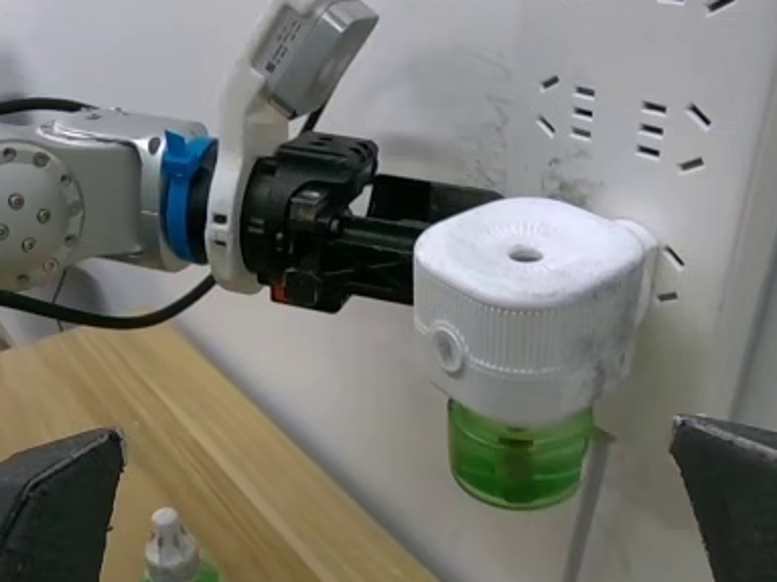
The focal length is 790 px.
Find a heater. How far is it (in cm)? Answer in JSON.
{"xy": [526, 297], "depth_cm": 19.6}
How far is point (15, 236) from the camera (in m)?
0.27
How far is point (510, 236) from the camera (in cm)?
22.3
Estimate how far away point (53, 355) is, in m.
0.65
